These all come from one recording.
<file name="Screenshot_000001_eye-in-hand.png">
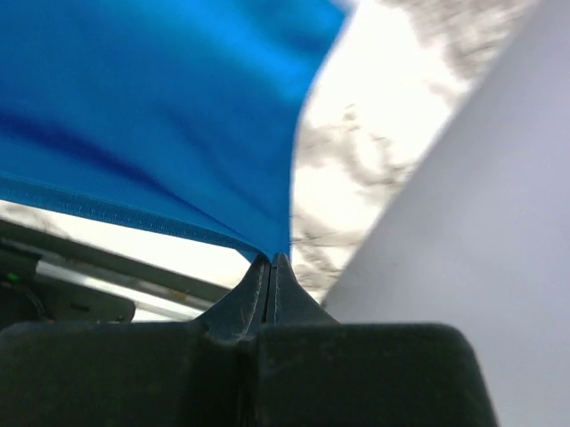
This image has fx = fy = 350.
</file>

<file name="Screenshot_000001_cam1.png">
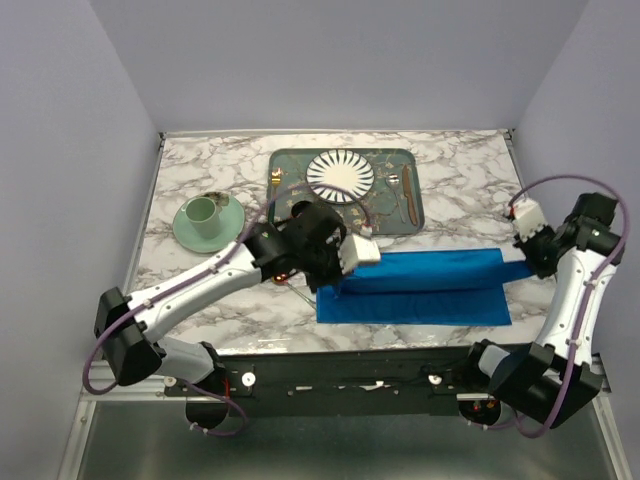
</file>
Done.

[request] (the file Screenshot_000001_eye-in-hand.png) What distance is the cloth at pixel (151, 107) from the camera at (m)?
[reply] 0.249 m
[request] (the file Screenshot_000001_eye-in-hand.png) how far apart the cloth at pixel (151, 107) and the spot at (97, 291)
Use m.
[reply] 0.162 m
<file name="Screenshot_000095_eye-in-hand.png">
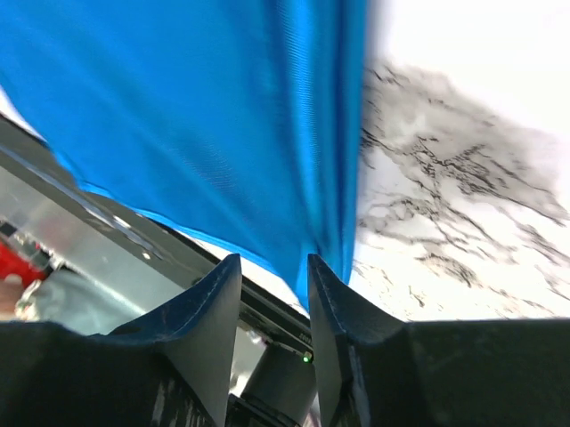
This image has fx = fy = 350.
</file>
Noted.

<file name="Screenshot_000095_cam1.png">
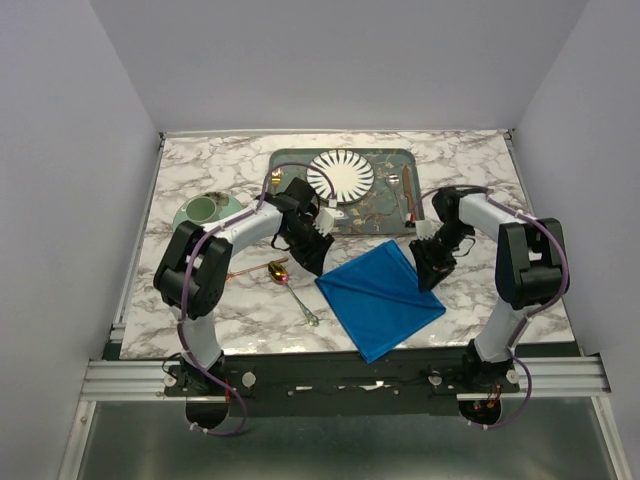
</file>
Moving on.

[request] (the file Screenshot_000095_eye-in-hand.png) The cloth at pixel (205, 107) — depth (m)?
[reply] 0.144 m
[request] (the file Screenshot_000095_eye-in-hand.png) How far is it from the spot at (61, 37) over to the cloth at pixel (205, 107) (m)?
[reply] 0.079 m
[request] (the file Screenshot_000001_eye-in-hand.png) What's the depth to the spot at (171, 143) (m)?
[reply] 0.263 m
